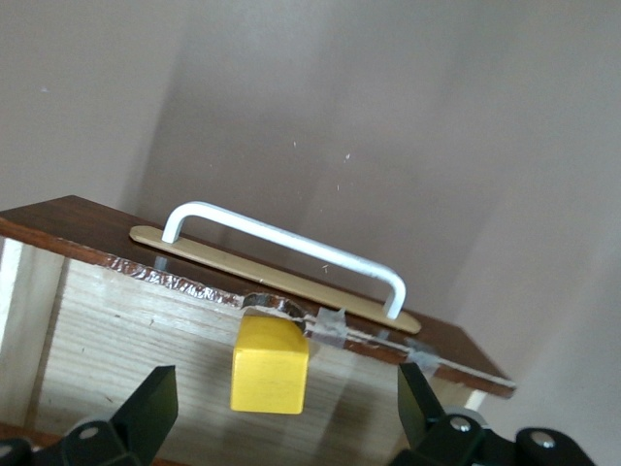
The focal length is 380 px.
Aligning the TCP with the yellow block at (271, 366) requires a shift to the left.
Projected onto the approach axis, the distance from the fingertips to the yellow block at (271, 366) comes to 0.07 m.
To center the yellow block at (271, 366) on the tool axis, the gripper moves 0.02 m to the left and 0.03 m down.
